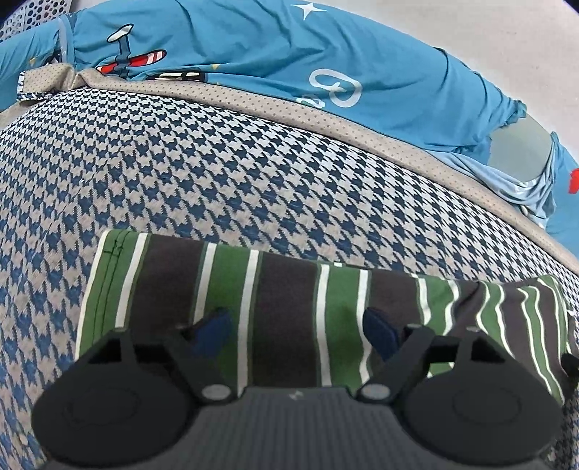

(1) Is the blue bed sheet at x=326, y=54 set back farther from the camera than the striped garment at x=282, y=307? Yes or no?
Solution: yes
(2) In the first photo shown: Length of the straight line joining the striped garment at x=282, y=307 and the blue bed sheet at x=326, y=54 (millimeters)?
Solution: 324
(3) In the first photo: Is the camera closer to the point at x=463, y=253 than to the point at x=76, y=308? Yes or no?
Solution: no
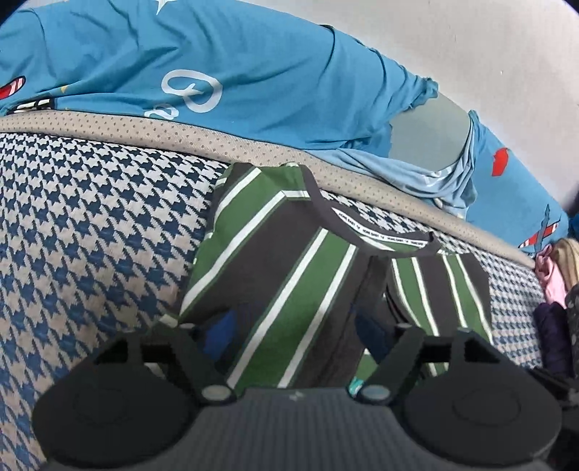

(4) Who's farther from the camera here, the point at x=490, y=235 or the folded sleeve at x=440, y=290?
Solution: point at x=490, y=235
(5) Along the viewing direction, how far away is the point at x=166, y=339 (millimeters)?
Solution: 83
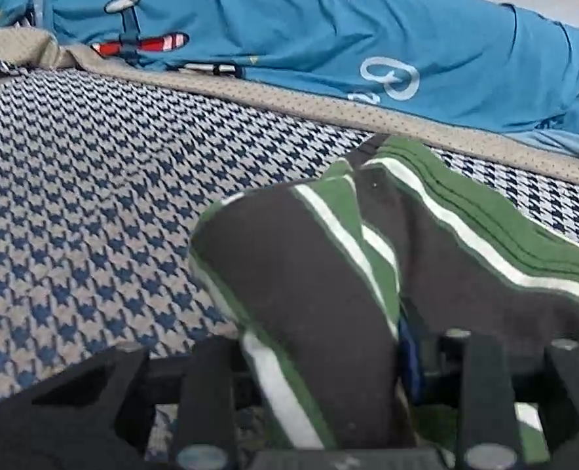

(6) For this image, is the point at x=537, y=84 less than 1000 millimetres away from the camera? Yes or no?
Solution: yes
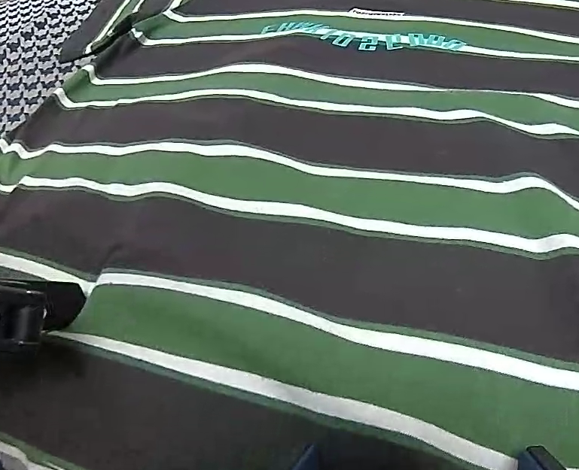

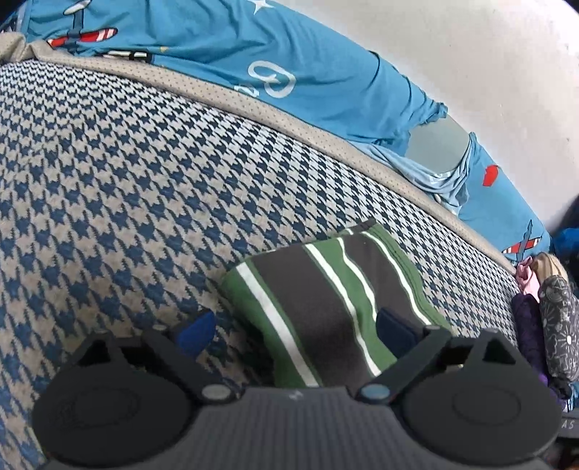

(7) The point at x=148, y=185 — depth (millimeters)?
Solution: 202
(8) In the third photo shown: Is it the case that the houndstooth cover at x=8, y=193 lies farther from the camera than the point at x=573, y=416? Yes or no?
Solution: yes
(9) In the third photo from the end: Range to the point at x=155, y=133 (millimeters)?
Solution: 505
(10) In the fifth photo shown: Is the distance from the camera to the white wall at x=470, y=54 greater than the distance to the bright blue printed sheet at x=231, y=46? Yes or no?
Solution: yes
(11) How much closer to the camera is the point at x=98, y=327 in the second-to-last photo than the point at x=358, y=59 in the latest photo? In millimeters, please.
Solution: 128
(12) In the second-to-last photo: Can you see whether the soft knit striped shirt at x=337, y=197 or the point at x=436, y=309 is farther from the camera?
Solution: soft knit striped shirt at x=337, y=197
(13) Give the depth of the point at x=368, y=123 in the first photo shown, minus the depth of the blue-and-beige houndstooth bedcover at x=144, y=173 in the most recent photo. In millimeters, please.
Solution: 123
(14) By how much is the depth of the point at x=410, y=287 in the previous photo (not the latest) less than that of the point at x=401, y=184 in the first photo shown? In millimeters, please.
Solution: 102
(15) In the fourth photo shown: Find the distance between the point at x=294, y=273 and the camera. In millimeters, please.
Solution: 207
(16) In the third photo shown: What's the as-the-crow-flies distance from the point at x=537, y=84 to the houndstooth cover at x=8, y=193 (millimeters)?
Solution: 574
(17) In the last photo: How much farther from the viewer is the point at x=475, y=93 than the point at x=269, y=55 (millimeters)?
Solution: 87
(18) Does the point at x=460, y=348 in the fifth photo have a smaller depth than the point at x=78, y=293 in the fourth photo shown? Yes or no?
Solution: yes
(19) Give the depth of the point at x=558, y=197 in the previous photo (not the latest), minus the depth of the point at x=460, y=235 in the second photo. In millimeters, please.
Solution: -167
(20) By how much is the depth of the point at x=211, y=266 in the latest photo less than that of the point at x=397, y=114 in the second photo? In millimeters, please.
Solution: 97
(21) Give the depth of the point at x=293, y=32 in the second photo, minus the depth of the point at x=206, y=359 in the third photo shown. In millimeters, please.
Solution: 130
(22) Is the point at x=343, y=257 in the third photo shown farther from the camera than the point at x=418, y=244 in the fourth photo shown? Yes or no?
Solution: no
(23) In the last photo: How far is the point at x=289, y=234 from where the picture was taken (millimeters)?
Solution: 249
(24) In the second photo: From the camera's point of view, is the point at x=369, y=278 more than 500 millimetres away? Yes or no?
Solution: no
